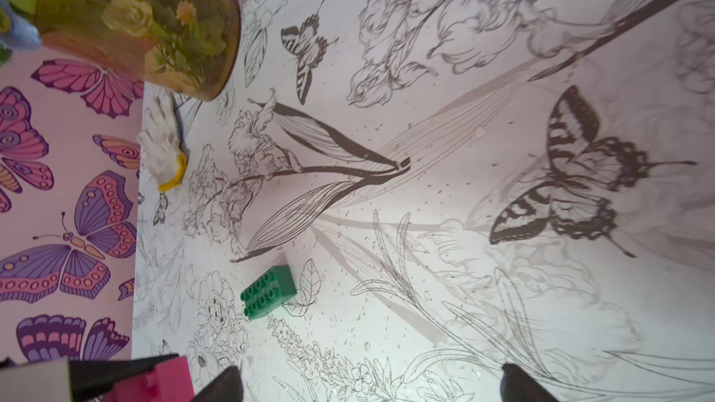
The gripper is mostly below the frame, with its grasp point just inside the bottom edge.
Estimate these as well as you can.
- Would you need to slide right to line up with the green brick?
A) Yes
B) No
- B)
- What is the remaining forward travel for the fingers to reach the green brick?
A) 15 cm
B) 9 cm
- A)
